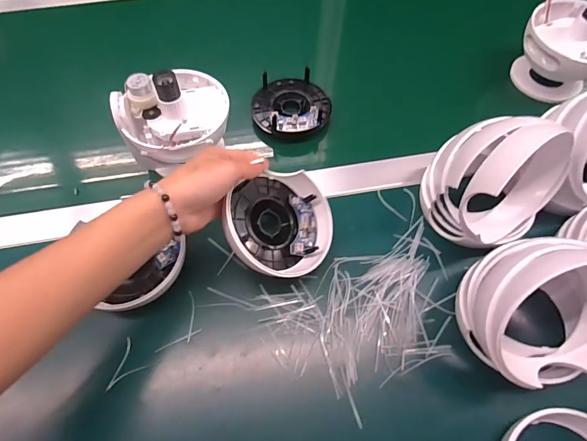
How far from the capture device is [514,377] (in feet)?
0.949

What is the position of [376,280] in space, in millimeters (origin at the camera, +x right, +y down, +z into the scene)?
(85, 62, 379)

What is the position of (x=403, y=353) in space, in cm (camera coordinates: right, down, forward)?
(10.3, 12.6, 34.7)

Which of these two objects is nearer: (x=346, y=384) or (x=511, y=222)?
(x=346, y=384)

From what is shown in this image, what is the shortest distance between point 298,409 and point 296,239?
0.515ft

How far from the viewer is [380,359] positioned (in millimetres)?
344

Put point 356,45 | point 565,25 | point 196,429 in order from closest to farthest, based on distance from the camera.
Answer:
point 196,429 < point 565,25 < point 356,45

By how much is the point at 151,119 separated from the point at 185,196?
166 mm

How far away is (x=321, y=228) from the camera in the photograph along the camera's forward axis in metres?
0.390

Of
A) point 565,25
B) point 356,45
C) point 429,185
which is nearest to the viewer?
point 429,185

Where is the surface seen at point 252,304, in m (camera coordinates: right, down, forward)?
(-0.042, 0.084, 0.362)

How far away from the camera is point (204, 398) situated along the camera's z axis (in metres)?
0.322

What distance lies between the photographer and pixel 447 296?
1.225 ft

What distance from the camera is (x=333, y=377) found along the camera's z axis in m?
0.334

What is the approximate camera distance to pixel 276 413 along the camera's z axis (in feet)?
1.067

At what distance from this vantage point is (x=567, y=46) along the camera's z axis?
46.4cm

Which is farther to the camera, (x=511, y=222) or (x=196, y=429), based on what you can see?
(x=511, y=222)

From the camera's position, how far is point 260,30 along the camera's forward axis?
91.7 cm

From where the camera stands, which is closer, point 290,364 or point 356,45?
point 290,364

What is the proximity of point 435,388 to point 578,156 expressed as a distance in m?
0.254

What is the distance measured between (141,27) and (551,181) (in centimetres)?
90.0

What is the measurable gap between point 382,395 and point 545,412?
133 mm

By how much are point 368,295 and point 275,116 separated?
0.236 metres
